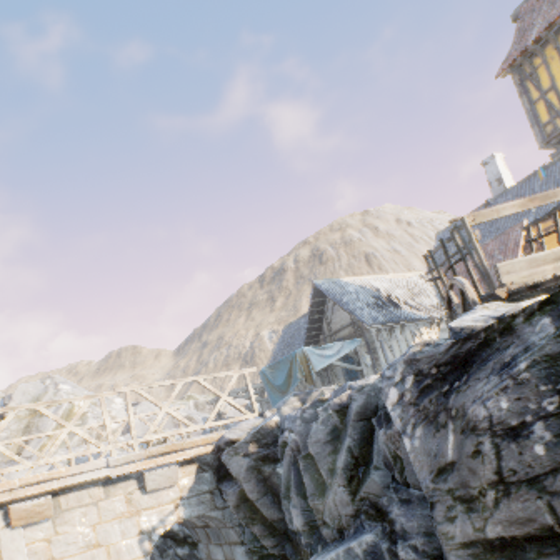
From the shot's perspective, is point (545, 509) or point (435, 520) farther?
point (435, 520)

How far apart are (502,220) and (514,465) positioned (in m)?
27.9

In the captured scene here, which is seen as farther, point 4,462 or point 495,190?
point 495,190

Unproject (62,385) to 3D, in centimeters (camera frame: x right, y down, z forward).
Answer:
(-1325, 651, 3105)

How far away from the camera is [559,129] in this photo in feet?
61.3

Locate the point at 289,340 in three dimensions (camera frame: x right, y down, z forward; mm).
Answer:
(461, 3674, 30586)

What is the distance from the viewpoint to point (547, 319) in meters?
4.61

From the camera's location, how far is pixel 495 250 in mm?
25317

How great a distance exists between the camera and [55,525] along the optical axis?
809cm

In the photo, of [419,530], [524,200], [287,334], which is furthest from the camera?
[287,334]

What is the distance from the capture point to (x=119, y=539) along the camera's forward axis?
8.49 metres

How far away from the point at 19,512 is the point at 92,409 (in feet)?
77.2

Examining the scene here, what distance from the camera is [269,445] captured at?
8.61 metres

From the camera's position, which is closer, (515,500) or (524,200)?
(515,500)

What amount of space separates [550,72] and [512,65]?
1377 mm

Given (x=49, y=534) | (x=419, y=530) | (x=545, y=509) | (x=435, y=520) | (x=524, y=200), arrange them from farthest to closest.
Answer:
(x=49, y=534)
(x=524, y=200)
(x=419, y=530)
(x=435, y=520)
(x=545, y=509)

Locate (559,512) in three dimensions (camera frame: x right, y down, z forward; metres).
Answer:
(2.22, 1.87, 4.15)

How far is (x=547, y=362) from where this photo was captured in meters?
4.45

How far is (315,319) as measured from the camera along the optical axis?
25.5 meters

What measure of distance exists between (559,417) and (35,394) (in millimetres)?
31430

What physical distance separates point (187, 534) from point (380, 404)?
7.31 meters

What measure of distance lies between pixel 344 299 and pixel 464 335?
60.8 feet

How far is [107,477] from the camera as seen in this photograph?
8.60 metres
